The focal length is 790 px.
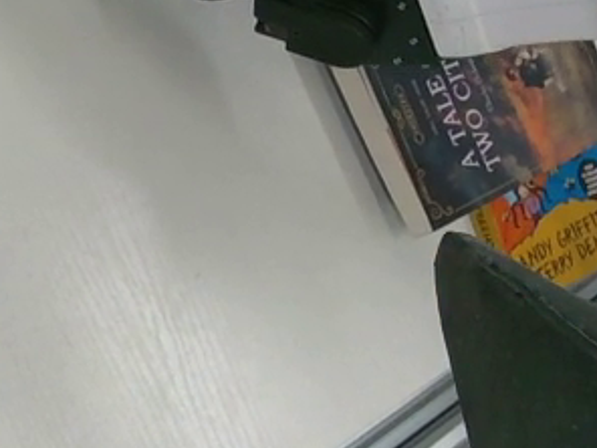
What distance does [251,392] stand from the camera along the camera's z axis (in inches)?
17.85

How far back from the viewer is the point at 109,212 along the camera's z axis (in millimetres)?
425

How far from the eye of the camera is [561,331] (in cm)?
10.0

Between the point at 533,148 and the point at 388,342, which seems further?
the point at 533,148

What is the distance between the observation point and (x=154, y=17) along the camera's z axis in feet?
1.50

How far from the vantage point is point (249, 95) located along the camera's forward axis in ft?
1.59

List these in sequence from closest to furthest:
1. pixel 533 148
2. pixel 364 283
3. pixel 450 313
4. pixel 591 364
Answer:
pixel 591 364 → pixel 450 313 → pixel 364 283 → pixel 533 148

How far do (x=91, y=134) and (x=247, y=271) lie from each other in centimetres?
12.0

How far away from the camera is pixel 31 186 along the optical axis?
1.328 ft

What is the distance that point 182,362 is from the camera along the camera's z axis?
0.43 m

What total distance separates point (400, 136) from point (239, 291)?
0.447 ft

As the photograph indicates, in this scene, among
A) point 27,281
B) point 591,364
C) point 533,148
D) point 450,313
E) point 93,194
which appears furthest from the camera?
point 533,148

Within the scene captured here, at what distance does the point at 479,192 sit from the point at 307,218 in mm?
112

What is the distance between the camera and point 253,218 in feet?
1.54

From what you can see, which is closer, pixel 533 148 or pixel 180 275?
pixel 180 275

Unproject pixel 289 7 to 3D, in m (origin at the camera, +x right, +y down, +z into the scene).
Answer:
(-0.004, -0.092, 0.328)

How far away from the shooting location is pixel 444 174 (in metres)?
0.50

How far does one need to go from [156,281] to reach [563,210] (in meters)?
0.31

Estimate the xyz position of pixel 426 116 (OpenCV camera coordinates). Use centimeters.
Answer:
(7.9, -6.8, 50.1)

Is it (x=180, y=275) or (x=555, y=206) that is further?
(x=555, y=206)

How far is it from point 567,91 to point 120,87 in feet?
1.05

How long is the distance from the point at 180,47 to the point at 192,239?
116 mm

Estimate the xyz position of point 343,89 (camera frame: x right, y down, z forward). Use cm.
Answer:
(2.8, -8.4, 49.6)
